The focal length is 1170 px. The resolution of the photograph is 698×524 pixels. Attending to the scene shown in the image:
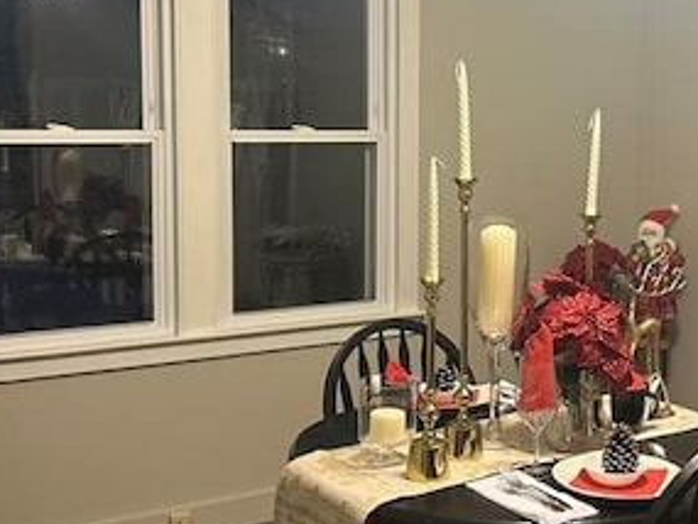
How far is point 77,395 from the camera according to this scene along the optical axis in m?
3.95

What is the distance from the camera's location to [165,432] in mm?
4096

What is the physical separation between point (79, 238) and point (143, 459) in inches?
30.0

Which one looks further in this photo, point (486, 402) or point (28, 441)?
point (28, 441)

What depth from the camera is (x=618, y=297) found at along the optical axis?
4.40m

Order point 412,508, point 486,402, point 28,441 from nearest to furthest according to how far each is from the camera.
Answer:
point 412,508, point 486,402, point 28,441

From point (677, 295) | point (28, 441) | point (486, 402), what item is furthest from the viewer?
point (677, 295)

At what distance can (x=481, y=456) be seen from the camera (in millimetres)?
2612

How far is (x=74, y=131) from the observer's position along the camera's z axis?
390 centimetres

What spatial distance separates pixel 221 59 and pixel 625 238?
74.8 inches

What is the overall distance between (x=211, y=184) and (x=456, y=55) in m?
1.05

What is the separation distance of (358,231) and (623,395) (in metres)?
1.94

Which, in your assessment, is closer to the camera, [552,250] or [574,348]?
[574,348]

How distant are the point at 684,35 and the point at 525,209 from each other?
3.11ft

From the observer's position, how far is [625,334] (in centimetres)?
273

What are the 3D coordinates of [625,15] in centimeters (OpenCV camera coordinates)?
(113, -101, 468)

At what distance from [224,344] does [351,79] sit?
107 cm

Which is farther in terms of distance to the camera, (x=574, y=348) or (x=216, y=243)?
(x=216, y=243)

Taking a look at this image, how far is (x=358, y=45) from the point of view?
433 cm

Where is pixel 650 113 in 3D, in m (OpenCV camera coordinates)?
(1.25, -0.61, 4.72)

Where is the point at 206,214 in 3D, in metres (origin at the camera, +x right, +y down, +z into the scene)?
(-0.47, -0.16, 4.06)

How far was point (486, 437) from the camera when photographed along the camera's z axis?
2.76 metres

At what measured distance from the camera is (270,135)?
13.8 feet
